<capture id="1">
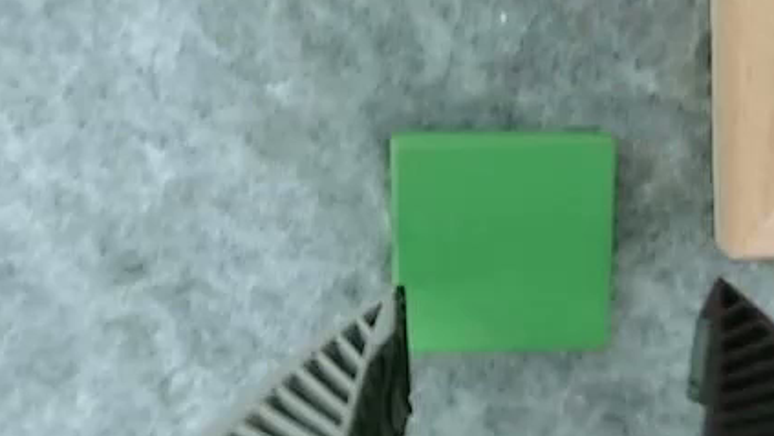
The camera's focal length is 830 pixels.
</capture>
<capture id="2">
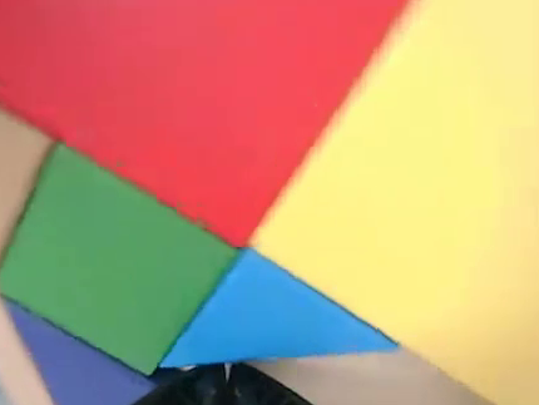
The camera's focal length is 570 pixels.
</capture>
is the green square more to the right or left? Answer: left
